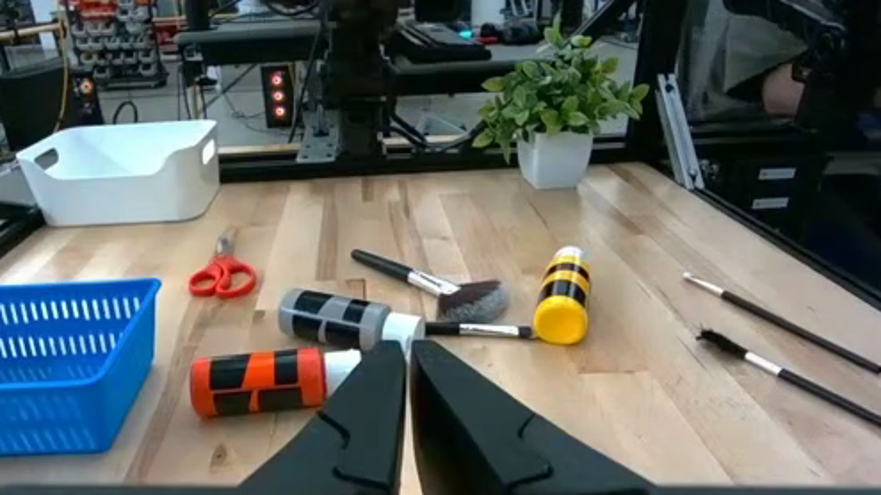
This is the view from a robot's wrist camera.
Moving a pointer rightward across the image, is the bottle near <561, 303> reached after the handle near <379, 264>?
yes
To make the bottle near <561, 303> bump the handle by a sideways shove, should the shove go rightward or leftward, as the camera sees it?
leftward
